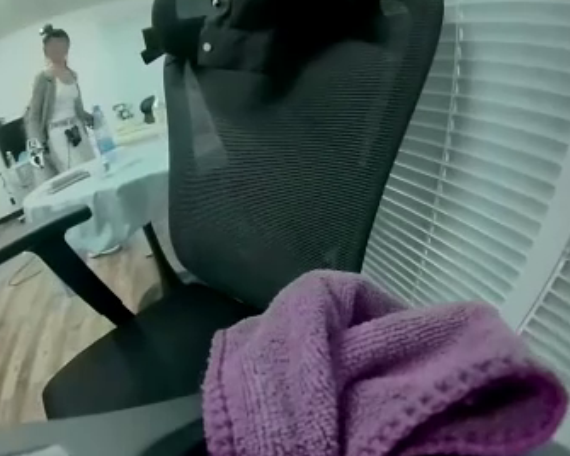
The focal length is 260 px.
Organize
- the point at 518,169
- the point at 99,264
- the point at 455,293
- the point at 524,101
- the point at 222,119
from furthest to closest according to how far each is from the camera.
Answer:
the point at 99,264
the point at 222,119
the point at 455,293
the point at 518,169
the point at 524,101

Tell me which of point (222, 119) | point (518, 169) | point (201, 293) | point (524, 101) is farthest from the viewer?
point (201, 293)

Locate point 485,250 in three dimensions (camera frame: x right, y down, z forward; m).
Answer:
(0.275, 0.027, 0.294)

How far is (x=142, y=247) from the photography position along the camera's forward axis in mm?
1863

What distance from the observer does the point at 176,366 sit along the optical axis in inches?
16.68

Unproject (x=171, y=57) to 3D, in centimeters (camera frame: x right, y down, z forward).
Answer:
(-23.7, -35.5, 46.6)

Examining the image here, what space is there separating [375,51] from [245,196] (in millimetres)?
282

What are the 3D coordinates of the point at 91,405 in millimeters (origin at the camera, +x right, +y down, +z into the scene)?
(-362, 314, 346)

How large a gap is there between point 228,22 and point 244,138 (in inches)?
6.70

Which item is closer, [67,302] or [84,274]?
[84,274]

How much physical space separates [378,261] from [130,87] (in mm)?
4213

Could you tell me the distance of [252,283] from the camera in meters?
0.474

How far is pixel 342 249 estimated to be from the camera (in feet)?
1.102

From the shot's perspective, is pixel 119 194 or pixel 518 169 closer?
pixel 518 169

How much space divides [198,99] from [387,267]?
1.634ft

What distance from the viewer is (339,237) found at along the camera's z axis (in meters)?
0.336

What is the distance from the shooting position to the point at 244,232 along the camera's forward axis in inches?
17.62

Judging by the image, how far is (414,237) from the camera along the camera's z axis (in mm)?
416

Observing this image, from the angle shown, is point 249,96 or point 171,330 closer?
point 249,96

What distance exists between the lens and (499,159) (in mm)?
248

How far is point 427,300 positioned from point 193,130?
0.547 meters

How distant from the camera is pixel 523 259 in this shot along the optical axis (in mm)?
243

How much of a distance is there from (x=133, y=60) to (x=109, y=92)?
0.565 metres
